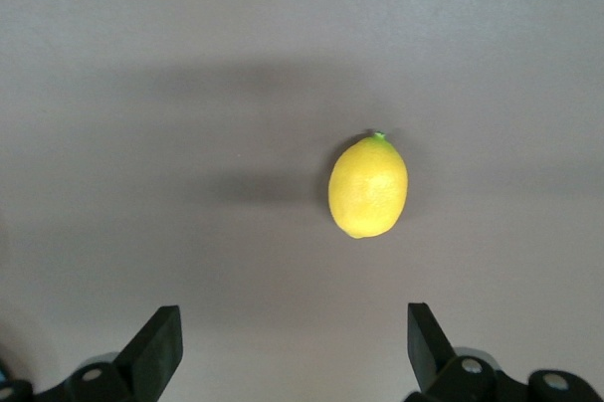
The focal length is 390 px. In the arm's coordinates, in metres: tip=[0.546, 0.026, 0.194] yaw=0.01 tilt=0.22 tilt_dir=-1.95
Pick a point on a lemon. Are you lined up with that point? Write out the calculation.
Lemon: pixel (368, 180)
Where the gripper would land: (324, 169)
Gap right in the image ≈ 0.036 m
Gap up in the image ≈ 0.009 m (measured parallel to the ground, though from here the point appears below the landing spot)
Image right, in the arm's axes = (cos(yaw), sin(yaw)) = (cos(0.01), sin(0.01)) = (1.000, 0.010)
Image up, in the arm's axes = (-sin(yaw), cos(yaw)) = (-0.010, 1.000)
Move = gap right × image right + gap up × image up = 0.036 × (1.000, 0.010) + 0.009 × (-0.010, 1.000) = (0.036, 0.009) m
Target = tip + move = (0.546, 0.026) + (0.036, 0.009) = (0.582, 0.035) m
Length of the move = √(0.036² + 0.009²) = 0.037 m
Lined up (within 0.02 m)? 0.037 ≥ 0.02, so no
